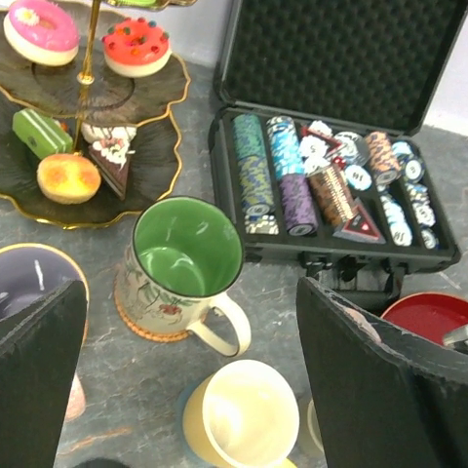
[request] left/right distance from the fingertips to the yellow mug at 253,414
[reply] 0.051 m right
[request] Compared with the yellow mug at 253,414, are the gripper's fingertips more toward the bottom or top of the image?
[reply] Top
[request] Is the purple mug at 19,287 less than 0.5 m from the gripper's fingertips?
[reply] Yes
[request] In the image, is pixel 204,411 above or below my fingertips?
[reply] Below
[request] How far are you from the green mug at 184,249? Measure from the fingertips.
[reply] 0.308 m
